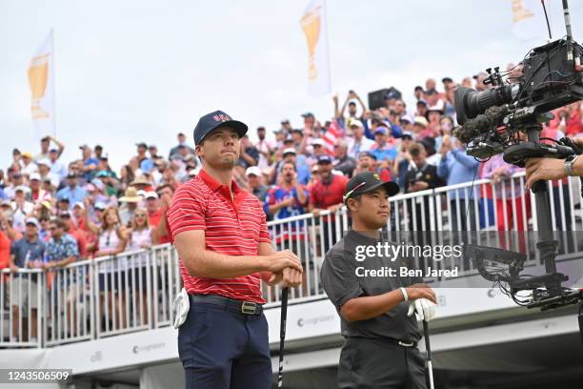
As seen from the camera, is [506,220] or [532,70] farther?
[506,220]

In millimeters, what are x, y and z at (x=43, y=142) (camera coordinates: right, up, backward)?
(-4927, 1031, -20859)

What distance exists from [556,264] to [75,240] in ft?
33.2

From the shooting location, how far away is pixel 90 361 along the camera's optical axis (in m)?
13.9

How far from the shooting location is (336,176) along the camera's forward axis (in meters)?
12.5

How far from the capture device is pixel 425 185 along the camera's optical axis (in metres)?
11.8

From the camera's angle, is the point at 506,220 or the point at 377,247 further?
the point at 506,220

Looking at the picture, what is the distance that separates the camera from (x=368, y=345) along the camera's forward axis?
20.5 ft

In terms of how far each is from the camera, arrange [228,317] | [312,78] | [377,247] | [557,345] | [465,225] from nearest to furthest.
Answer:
[228,317] → [377,247] → [465,225] → [557,345] → [312,78]

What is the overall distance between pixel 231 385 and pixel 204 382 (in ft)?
0.59

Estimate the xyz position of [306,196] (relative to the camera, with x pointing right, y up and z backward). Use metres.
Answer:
(0.18, -0.03, -12.86)

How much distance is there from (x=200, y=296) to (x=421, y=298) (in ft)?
4.61

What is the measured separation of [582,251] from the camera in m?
6.00

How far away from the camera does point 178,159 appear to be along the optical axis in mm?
19500

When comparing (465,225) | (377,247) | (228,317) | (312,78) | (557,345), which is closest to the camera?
(228,317)

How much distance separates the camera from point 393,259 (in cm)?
637

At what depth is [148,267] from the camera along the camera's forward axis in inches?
531

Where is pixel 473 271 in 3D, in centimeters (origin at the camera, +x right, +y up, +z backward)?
(104, -44, -602)

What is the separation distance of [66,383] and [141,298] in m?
1.79

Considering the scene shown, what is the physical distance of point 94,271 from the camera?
1403 cm

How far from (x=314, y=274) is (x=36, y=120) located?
11169mm

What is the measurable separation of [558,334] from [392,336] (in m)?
4.86

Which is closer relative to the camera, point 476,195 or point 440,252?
point 440,252
